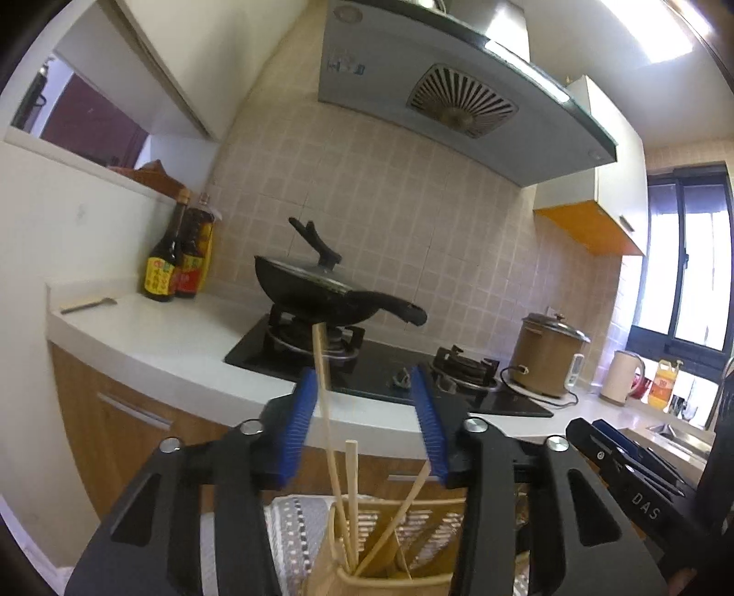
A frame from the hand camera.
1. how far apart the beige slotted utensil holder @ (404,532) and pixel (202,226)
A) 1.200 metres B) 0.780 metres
B) 0.780 metres
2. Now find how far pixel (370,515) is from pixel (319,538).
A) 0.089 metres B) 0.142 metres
B) 0.142 metres
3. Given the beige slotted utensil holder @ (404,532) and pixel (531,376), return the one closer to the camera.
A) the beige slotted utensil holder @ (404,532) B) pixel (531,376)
A) the beige slotted utensil holder @ (404,532)
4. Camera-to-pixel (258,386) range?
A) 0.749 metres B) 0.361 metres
B) 0.361 metres
